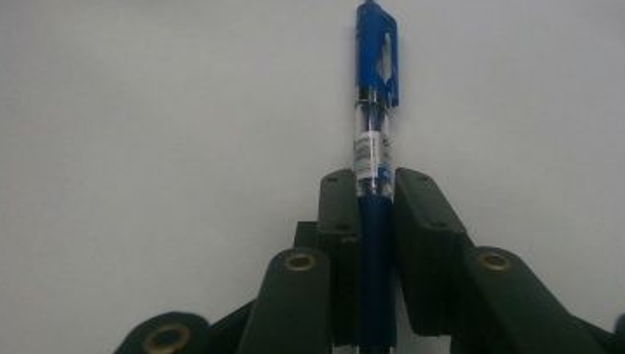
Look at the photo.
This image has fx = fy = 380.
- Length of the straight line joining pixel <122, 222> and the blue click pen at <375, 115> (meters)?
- ~0.081 m
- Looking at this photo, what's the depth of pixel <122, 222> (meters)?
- ~0.115 m
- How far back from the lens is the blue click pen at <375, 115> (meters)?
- ~0.107 m
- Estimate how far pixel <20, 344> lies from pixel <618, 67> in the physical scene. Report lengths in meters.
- ~0.215 m
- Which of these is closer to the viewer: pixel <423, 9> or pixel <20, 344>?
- pixel <20, 344>
